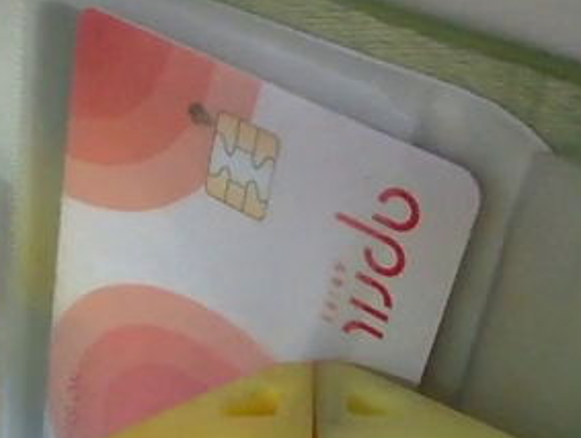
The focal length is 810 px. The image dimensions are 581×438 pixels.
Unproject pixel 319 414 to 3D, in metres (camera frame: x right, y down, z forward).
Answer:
(0.003, 0.019, 0.081)

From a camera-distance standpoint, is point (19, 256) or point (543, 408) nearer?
point (543, 408)

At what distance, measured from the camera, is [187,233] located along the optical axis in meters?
0.109

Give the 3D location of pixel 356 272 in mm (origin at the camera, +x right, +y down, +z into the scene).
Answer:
(8, 6, 94)

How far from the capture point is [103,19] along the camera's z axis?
0.105m

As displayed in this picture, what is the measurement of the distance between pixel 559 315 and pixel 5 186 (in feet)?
0.306

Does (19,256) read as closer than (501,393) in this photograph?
No

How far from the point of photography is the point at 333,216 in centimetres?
9.4

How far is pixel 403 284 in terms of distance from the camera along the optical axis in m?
0.091

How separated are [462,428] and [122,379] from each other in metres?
0.066

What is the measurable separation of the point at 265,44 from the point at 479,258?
0.110ft

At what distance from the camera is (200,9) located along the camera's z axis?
96 millimetres

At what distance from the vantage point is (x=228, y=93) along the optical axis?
9.7cm

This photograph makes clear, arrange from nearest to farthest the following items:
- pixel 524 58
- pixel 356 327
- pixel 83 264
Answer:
pixel 524 58
pixel 356 327
pixel 83 264

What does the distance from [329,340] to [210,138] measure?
1.13 inches

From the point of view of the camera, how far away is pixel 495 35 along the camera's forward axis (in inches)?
3.09

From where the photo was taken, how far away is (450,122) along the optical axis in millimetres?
81

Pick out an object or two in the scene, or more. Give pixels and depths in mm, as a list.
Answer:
- credit card (265, 227): 100 mm
